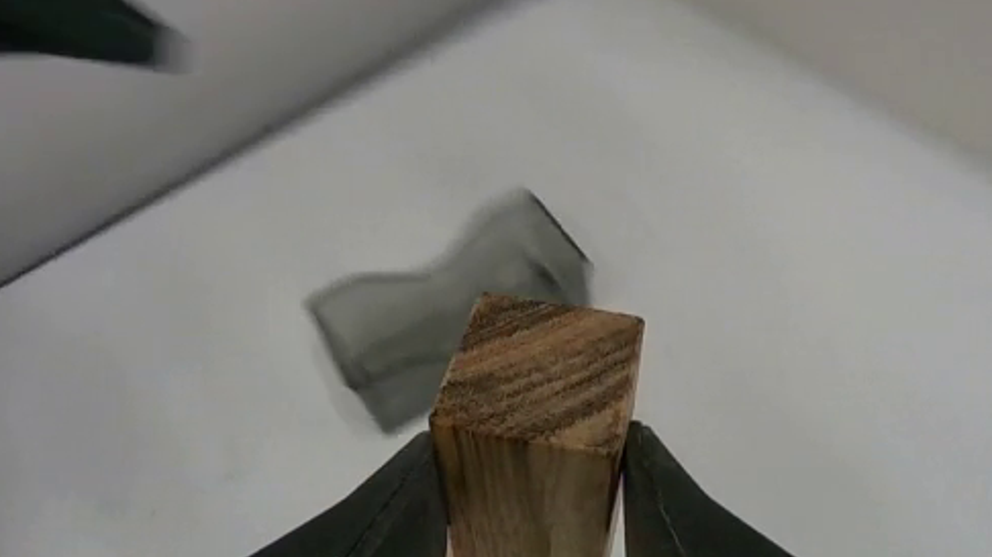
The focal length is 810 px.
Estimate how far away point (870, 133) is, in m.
0.620
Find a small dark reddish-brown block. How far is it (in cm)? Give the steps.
Location: (531, 413)
Edge pixels: (434, 437), (619, 467)
Size in pixels = √((619 - 434)² + (467 - 437)²) = 187 px
Actual size ≈ 3.0 cm
Depth = focal length × actual size / size in pixels = 810 × 3.0 / 187 = 13.0 cm
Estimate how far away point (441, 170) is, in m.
0.655
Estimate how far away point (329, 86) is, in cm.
79.6
